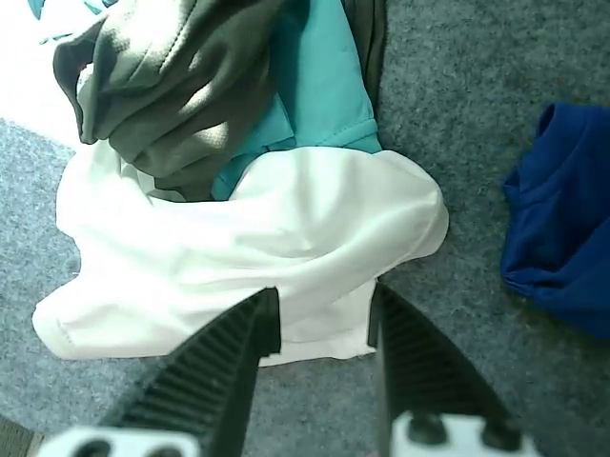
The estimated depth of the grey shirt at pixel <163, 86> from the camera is 0.176 m.
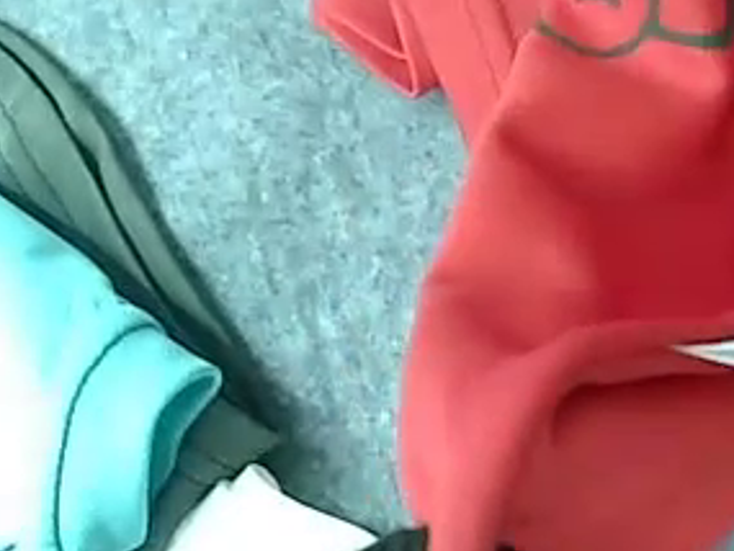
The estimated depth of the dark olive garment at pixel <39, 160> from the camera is 0.309 m.
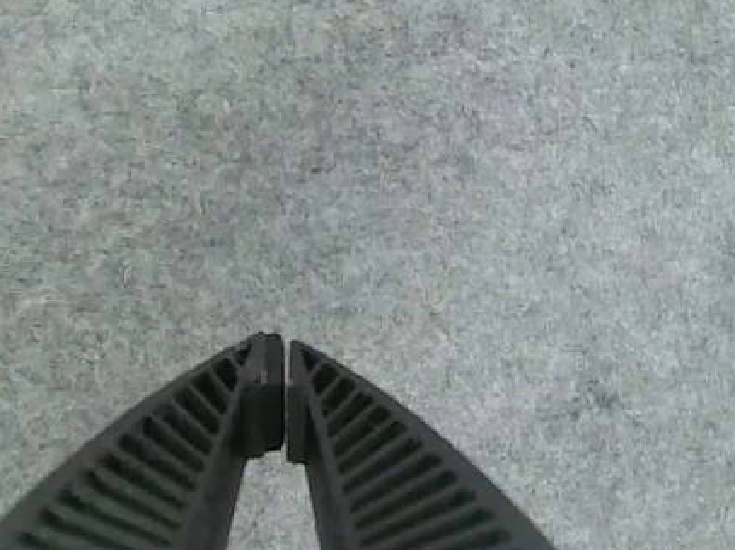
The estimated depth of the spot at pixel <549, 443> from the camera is 0.358 m.
